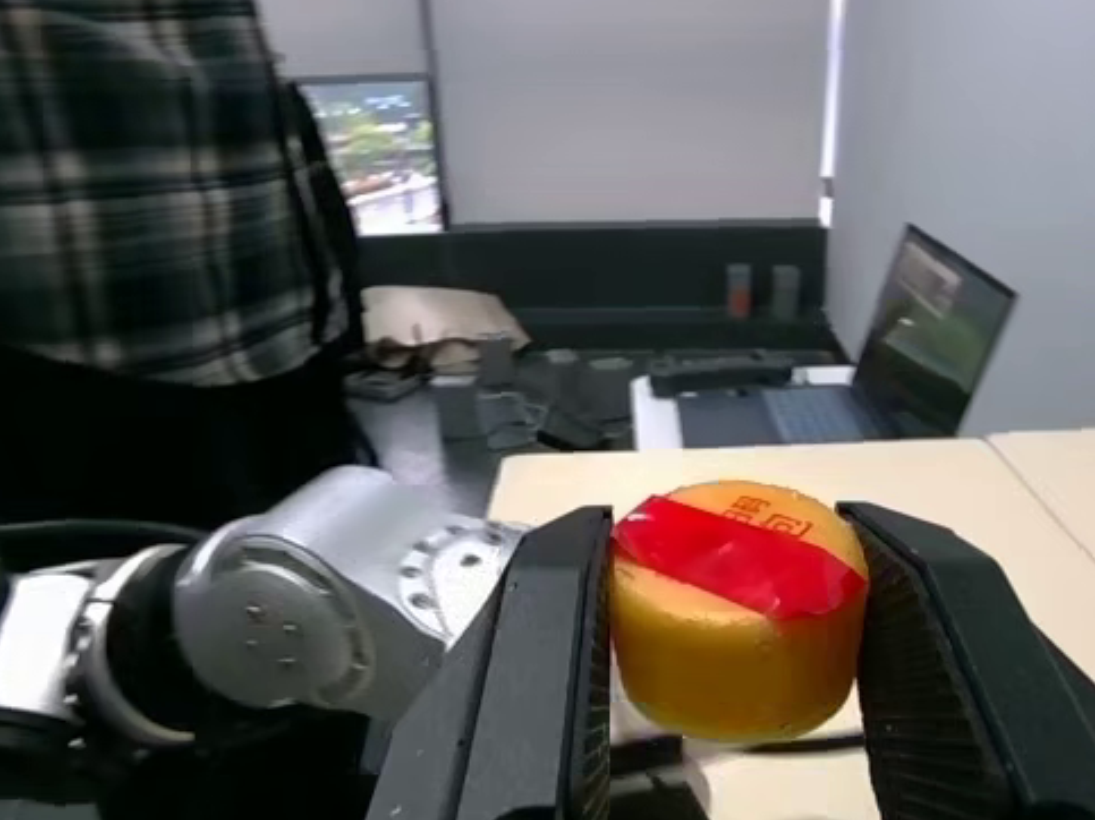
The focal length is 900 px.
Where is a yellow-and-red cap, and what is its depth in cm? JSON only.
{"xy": [737, 610], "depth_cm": 8.5}
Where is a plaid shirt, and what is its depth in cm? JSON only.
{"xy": [103, 175], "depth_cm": 57.9}
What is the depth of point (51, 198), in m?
0.565
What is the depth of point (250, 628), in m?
0.234
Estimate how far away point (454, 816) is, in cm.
6.0
